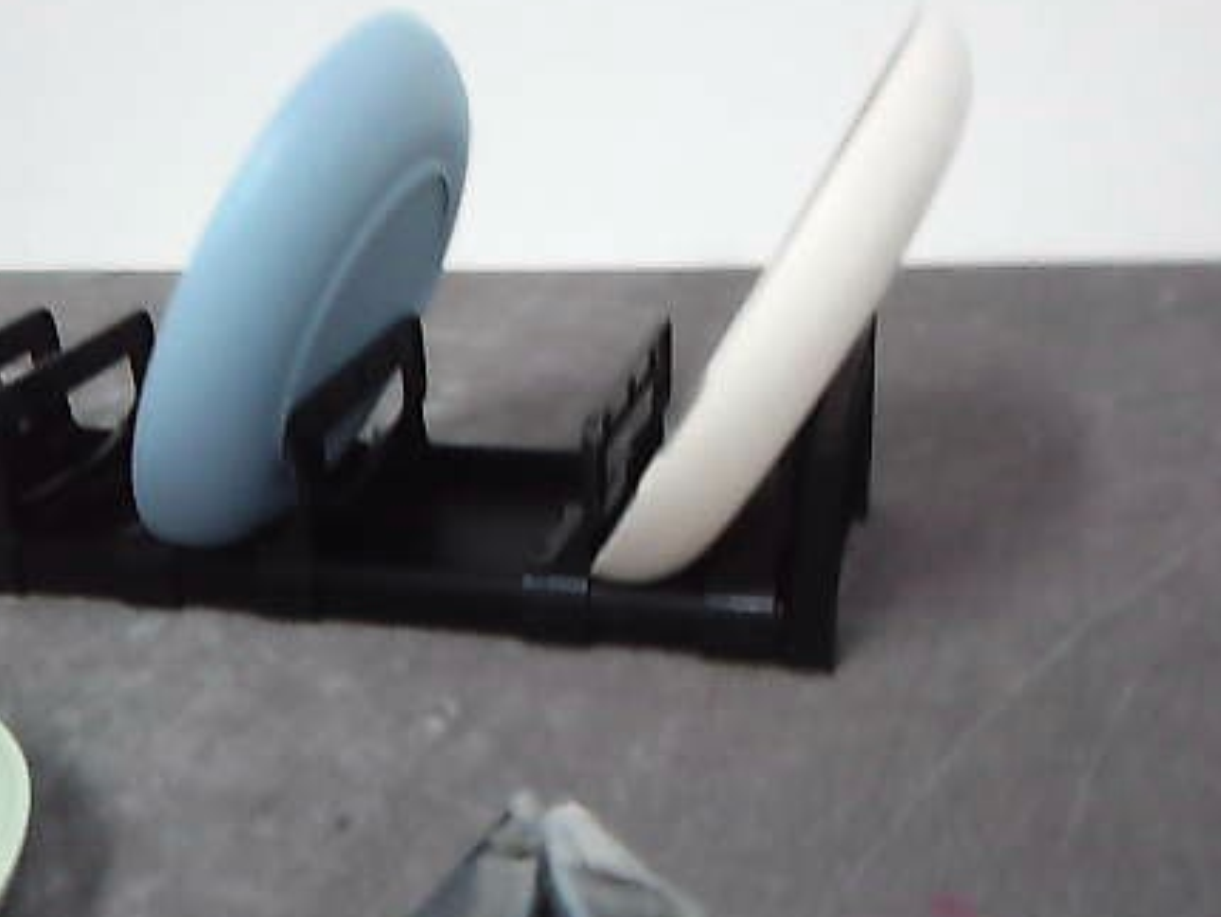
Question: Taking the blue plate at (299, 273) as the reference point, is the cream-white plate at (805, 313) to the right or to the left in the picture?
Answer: right

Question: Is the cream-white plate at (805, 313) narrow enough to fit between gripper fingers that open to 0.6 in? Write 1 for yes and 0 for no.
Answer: 0

